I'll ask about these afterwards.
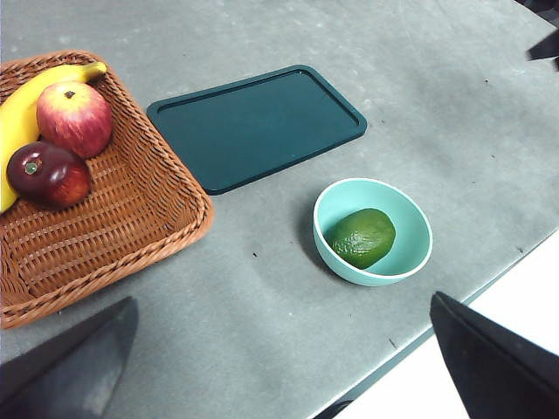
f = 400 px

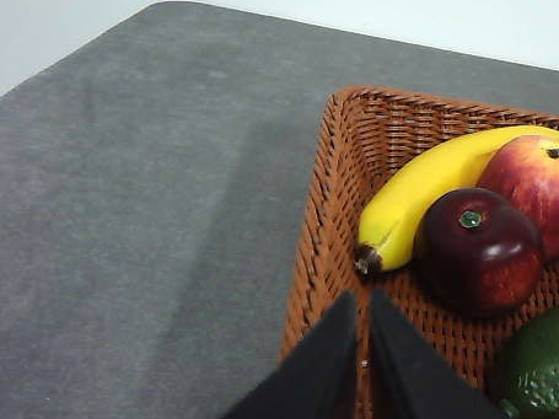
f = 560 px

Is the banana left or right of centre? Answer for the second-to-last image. Left.
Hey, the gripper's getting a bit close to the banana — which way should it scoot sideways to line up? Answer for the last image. Right.
